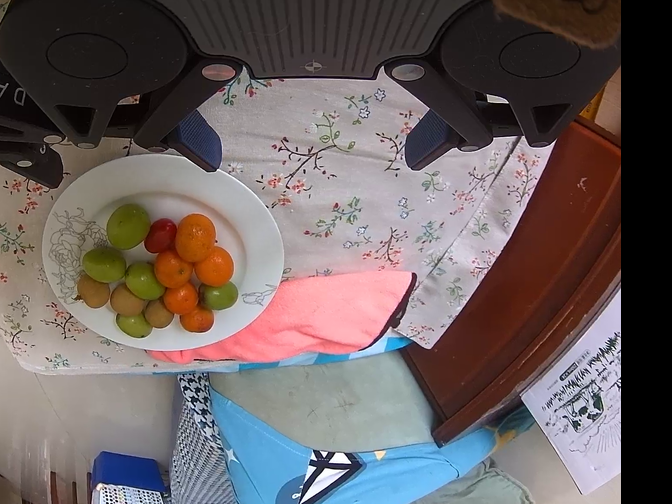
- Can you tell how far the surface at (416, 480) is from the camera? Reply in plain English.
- From where the picture was taken, the surface at (416, 480) is about 0.344 m away.
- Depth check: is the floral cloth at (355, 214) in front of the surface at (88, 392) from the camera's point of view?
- yes
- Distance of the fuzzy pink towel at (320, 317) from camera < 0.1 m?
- no
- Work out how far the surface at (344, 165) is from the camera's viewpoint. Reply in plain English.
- Relative to the camera, the surface at (344, 165) sits at a depth of 0.250 m.
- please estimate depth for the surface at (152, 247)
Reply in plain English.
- The camera sees the surface at (152, 247) at a depth of 0.215 m.
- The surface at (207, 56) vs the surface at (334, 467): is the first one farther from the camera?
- no
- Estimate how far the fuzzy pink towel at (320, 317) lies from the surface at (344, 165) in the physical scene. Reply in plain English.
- The straight-line distance between the surface at (344, 165) and the fuzzy pink towel at (320, 317) is 0.157 m.
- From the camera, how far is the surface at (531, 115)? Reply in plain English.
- The depth at the surface at (531, 115) is 0.066 m.
